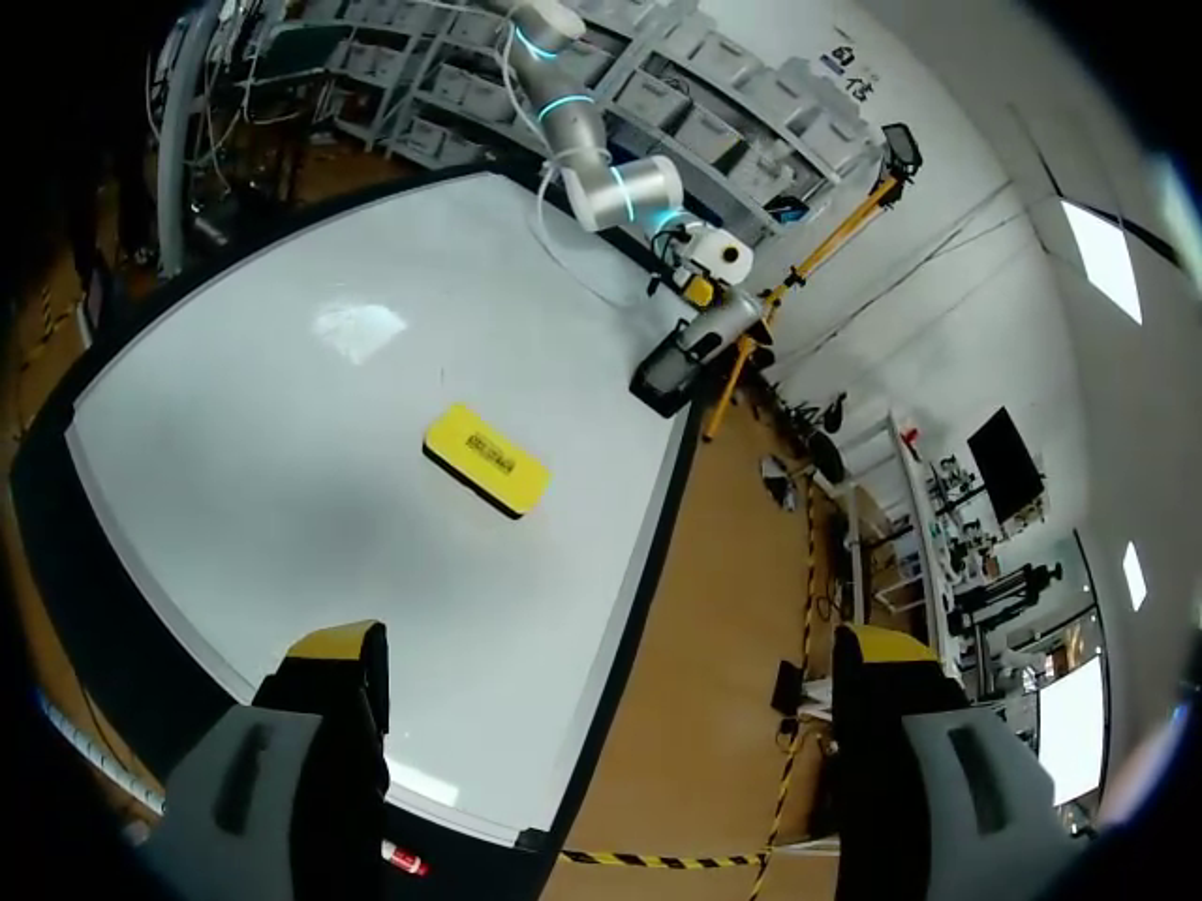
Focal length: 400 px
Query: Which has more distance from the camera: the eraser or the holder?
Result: The holder.
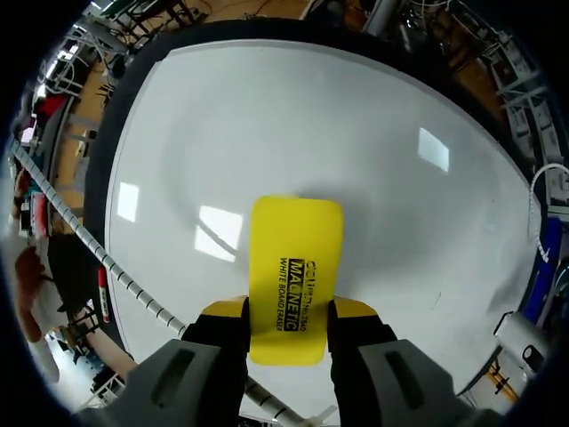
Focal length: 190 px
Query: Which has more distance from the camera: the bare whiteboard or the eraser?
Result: The bare whiteboard.
